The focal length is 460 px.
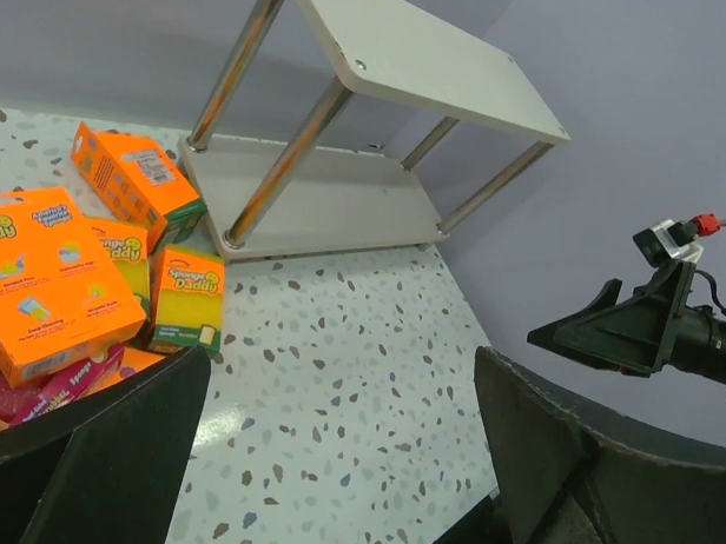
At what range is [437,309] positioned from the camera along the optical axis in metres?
0.884

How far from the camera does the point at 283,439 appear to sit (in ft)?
1.823

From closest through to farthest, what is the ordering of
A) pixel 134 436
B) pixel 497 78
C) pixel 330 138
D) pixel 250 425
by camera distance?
pixel 134 436, pixel 250 425, pixel 497 78, pixel 330 138

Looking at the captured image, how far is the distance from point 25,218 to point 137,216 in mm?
169

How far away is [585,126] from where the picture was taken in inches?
31.55

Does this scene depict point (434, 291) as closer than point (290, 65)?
No

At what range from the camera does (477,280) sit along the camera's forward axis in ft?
3.211

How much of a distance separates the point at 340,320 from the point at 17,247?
0.434 meters

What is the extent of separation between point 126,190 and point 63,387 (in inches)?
10.20

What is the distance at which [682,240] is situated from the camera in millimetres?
432

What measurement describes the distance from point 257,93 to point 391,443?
1.961ft

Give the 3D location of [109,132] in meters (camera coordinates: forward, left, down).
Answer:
(0.643, 0.357, -0.196)

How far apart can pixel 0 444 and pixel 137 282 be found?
0.446 meters

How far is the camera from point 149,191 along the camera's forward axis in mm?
539

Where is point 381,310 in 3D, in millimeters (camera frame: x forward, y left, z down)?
(785, -31, 65)

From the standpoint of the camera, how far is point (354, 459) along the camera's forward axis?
1.967 ft

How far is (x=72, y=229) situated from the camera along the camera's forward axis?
40.6 centimetres

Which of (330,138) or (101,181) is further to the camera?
(330,138)

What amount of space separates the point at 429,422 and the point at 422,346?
0.134 meters

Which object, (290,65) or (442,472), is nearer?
(442,472)

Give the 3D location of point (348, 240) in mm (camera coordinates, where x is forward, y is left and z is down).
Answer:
(727, 23, -49)

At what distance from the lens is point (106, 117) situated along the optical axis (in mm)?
650

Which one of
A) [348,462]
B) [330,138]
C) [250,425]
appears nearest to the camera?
[250,425]
